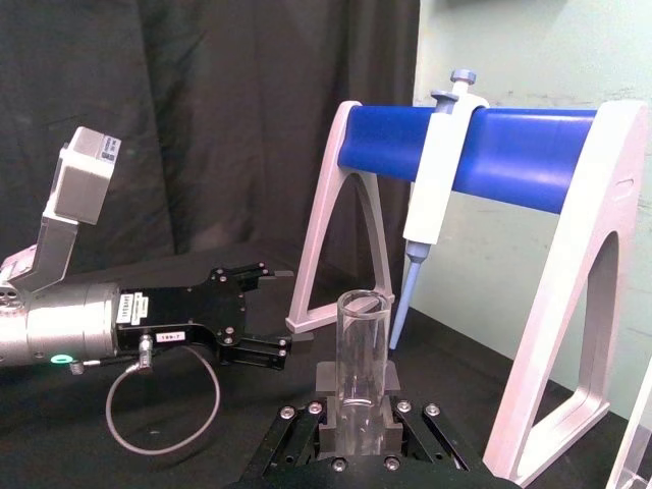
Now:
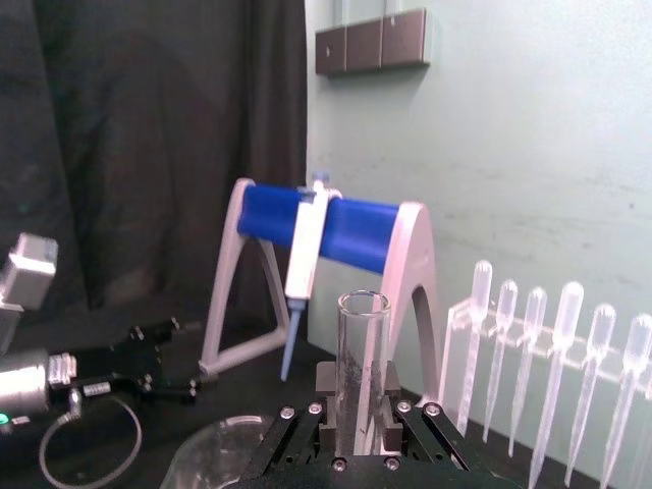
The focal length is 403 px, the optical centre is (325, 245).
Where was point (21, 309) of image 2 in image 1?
[76, 222]
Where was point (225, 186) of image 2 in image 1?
[319, 127]
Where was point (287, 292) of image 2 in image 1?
[407, 236]
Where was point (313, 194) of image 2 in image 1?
[453, 99]
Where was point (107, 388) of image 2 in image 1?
[182, 338]
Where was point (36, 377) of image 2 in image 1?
[102, 316]
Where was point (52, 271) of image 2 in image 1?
[109, 174]
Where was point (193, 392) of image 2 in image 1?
[282, 352]
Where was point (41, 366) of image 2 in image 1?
[108, 303]
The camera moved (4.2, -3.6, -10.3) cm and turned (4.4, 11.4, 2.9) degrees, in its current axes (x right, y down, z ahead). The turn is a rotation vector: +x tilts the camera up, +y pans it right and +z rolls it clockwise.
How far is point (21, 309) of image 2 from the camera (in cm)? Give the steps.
In image 1: (76, 222)
Lens distortion: small
With the camera's turn undone = (76, 222) rotated by (-4.4, -11.4, -2.9) degrees = (-52, 269)
Disparity in x = -52 - 21 = -73 px
Pixels from centre = -52 - 325 = -377 px
Depth = (focal length · move right - pixels from centre · move ahead) / disparity = (403 · 4.2 - (-377) · (-10.3)) / (-73) = (1692.6 - 3883.1) / (-73) = -2190.5 / (-73) = 30.0 cm
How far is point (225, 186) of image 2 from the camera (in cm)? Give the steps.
In image 1: (319, 127)
Lens distortion: small
With the camera's turn undone = (319, 127) rotated by (-4.4, -11.4, -2.9) degrees = (233, 160)
Disparity in y = 160 - 186 = -26 px
Pixels from centre = 160 - 245 = -85 px
Depth = (focal length · move down - pixels from centre · move ahead) / disparity = (403 · (-3.6) - (-85) · (-10.3)) / (-26) = (-1450.8 - 875.5) / (-26) = -2326.3 / (-26) = 89.5 cm
